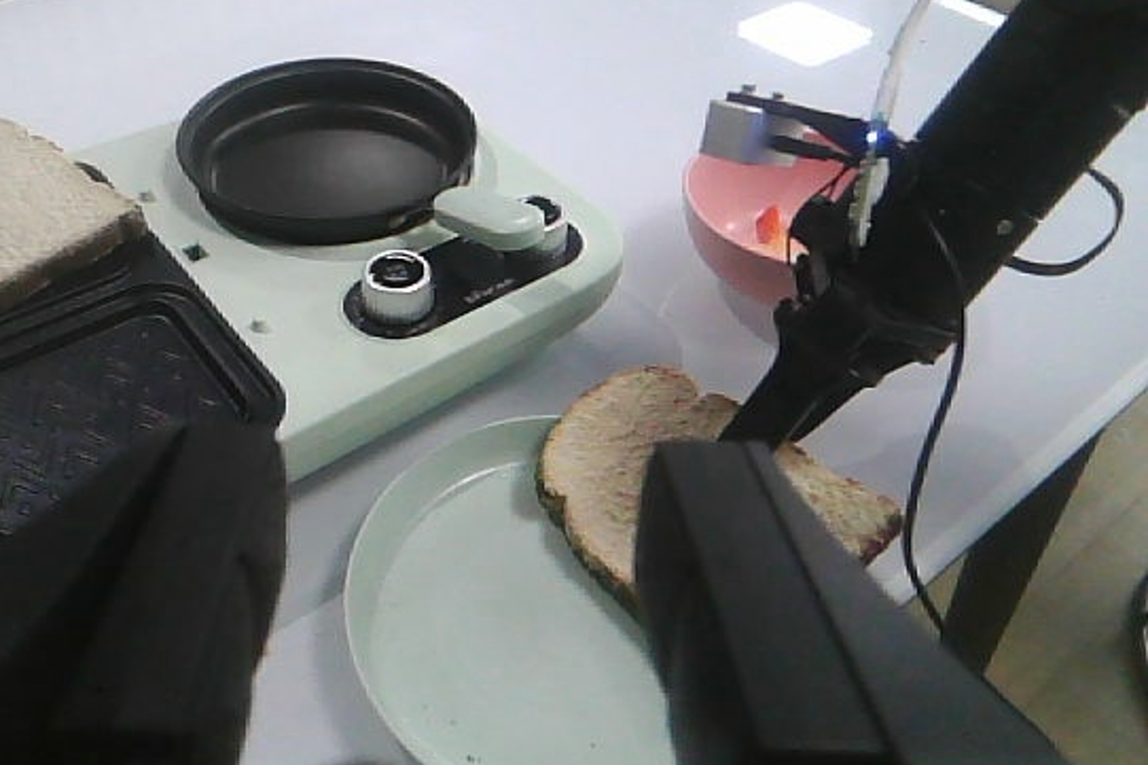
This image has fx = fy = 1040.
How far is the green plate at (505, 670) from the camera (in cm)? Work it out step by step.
Actual size ≈ 10.9 cm
Opposite edges: (376, 704), (615, 605)
Size in the image = √((615 - 376)² + (704 - 605)²) = 259 px
Depth = focal length × actual size / size in the image = 1040 × 10.9 / 259 = 43.8 cm
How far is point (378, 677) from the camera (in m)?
0.407
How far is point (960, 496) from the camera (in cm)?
49.7
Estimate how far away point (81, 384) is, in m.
0.465
